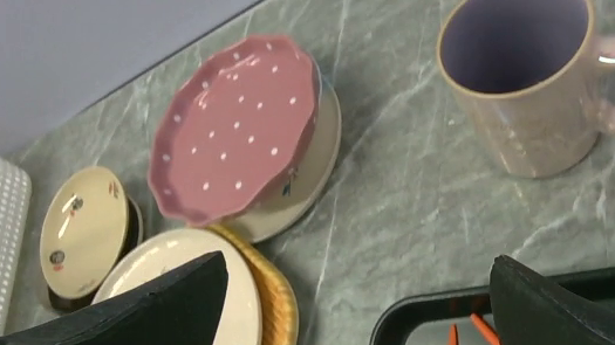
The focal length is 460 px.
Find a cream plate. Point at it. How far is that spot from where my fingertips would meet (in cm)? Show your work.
Where the fingertips would meet: pixel (354, 265), depth ≈ 14.9 cm
Cream plate: pixel (84, 228), depth ≈ 54.5 cm
Ahead = object depth − fingertip depth = 54.5 − 14.9 = 39.6 cm
Right of the fingertips ≈ -33.6 cm
Down from the fingertips ≈ 0.6 cm
Straight-line distance = √(ahead² + right² + down²) = √(39.6² + (-33.6)² + 0.6²) = 51.9 cm
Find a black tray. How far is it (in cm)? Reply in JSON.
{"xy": [410, 336], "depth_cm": 34.4}
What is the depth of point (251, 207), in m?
0.38
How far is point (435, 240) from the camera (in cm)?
36.3
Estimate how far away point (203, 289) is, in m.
0.13
